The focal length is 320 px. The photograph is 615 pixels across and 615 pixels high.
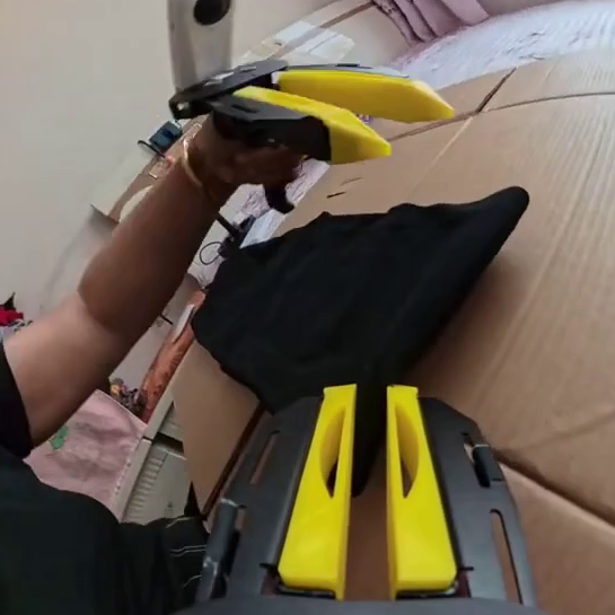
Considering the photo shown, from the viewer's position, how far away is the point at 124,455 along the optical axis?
7.783 ft

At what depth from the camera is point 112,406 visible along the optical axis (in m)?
2.446

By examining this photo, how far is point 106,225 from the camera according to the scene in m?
3.103

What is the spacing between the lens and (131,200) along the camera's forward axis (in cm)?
296.3

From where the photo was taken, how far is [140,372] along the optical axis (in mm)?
3443

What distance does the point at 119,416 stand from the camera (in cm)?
243.4

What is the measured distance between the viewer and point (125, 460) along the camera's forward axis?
2.364m

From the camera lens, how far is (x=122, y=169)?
115.83 inches

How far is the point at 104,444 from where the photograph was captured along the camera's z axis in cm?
236.4
